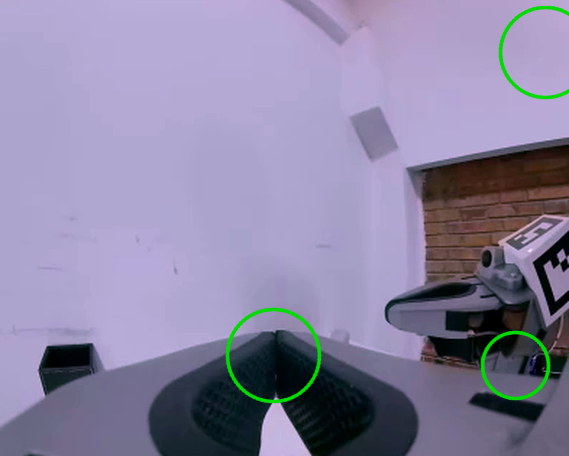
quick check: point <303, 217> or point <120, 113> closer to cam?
point <120, 113>
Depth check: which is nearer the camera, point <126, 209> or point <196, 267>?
point <126, 209>
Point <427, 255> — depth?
103.0 cm
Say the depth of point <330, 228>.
80.3 cm
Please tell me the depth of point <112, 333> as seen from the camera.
33.7 cm
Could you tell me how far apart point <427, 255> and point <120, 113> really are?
133.8 cm
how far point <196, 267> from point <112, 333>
22.6 cm
